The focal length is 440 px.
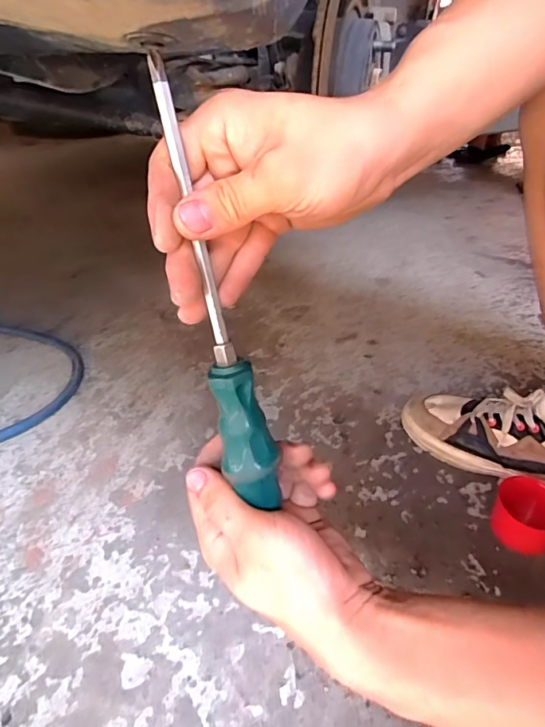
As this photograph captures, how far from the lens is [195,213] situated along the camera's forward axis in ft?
0.658

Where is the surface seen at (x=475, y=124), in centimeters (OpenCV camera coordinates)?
(10.8, -12.8, 21.2)

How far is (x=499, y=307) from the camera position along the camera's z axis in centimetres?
88.7

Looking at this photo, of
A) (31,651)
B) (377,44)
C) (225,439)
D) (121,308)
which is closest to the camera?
(225,439)

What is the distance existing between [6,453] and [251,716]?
0.415 m

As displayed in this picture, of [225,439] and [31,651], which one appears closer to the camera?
[225,439]

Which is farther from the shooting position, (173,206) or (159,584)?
(159,584)

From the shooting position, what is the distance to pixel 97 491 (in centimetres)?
53.8

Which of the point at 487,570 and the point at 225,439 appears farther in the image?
the point at 487,570

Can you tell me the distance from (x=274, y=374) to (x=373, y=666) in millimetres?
506

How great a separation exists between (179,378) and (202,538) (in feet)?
1.478

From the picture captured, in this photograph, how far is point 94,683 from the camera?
0.388 meters

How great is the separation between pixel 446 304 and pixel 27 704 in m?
0.847

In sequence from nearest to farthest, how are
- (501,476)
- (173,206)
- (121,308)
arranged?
1. (173,206)
2. (501,476)
3. (121,308)

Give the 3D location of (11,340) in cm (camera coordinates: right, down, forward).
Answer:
(-43.2, -4.6, 79.0)

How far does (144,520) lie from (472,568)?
344 mm

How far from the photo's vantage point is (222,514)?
25.4 centimetres

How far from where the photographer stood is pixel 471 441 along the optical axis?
1.702ft

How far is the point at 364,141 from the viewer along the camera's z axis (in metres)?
0.189

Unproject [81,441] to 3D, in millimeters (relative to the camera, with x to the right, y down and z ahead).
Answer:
(-240, 94, 603)

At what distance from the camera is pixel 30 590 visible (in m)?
0.451

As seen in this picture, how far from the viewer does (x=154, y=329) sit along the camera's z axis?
823 mm

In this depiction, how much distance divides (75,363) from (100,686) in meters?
0.450
